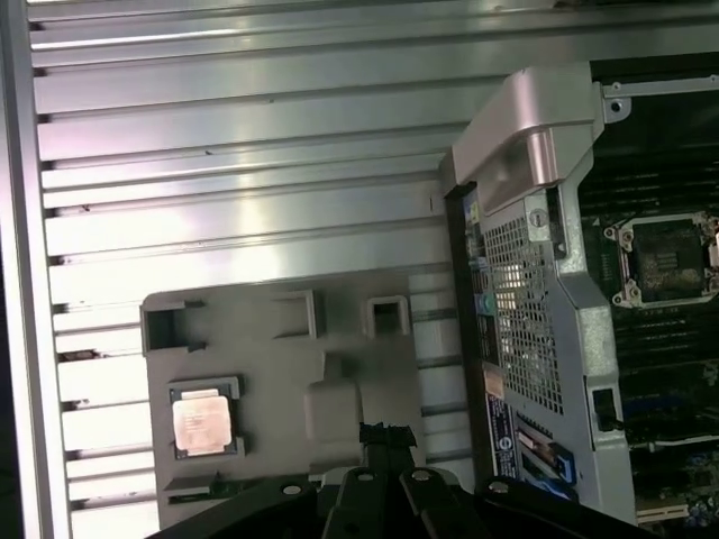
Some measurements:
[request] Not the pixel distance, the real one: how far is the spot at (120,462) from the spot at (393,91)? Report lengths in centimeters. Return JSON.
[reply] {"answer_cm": 38.3}
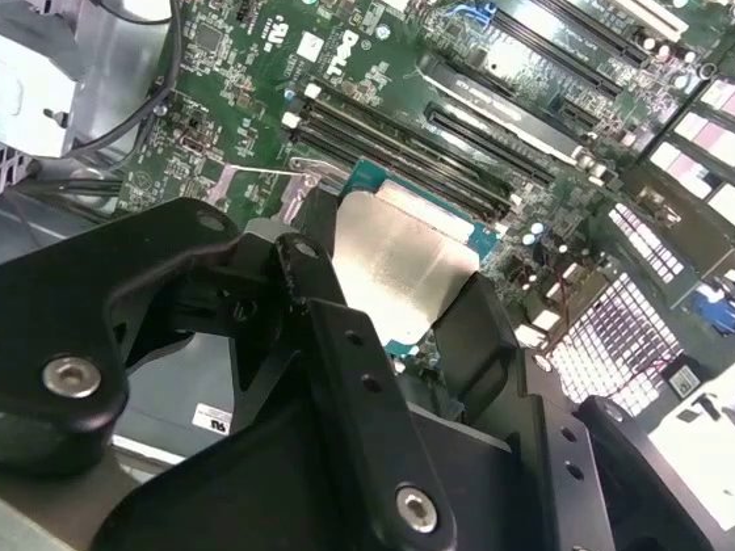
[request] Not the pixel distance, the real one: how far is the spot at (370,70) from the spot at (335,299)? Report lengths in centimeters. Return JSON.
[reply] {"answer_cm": 23.9}
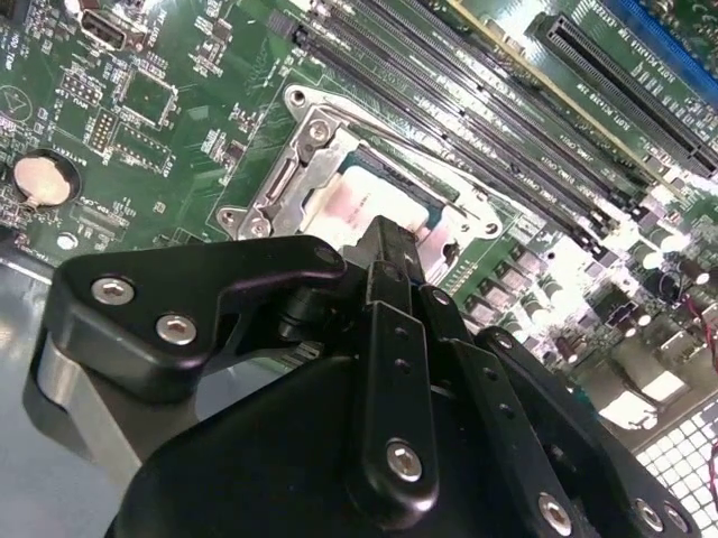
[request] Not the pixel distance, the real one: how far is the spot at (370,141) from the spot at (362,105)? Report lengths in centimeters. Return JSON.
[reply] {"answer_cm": 1.3}
